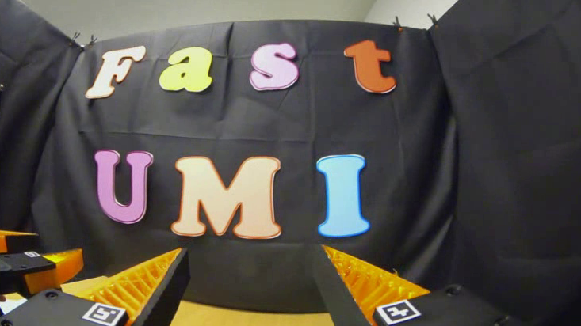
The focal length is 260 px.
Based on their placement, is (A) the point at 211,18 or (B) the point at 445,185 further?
(A) the point at 211,18

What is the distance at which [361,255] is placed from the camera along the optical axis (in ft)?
2.599

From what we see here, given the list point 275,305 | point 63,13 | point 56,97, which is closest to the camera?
point 275,305

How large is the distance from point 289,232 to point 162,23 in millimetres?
2859

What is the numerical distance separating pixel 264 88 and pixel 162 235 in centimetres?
73.8

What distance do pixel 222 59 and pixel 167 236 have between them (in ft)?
2.786

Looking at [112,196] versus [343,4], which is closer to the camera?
[112,196]

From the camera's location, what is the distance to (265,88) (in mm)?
945

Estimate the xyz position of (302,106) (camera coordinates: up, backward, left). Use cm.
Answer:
(23.9, -92.8, -4.8)

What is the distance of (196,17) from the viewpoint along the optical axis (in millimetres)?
2184

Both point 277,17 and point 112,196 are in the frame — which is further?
point 277,17

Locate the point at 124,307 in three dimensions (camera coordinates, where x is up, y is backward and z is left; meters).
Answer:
(-0.073, -0.073, 0.065)

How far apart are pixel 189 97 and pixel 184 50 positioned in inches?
12.11

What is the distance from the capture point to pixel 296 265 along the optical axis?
0.781 meters

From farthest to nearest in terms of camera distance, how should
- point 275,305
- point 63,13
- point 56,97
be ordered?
1. point 63,13
2. point 56,97
3. point 275,305

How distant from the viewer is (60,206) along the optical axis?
77.5 cm

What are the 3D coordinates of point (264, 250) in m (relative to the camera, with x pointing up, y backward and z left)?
(-0.329, -0.789, 0.077)

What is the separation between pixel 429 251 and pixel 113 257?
120.3 centimetres

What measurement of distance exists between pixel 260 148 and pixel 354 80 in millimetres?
490

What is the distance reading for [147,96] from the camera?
0.918 metres

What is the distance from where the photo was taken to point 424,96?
0.897 metres

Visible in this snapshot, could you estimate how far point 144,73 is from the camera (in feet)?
3.128

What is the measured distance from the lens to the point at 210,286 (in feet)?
2.497
